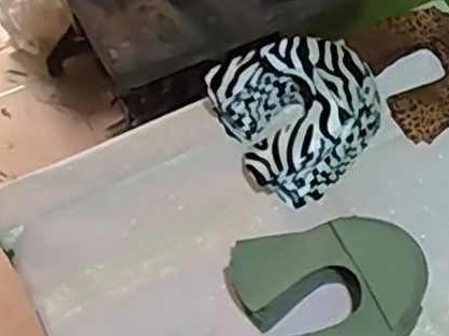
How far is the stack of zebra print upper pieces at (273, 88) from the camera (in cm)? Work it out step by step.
Edge pixels: (247, 49), (321, 197)
Actual size: about 18.6 cm
Apparent size = sqrt((321 - 247)^2 + (197 - 49)^2) = 165 px
Focal length: about 720 px
Distance = focal length * actual size / apparent size = 720 * 18.6 / 165 = 81.2 cm
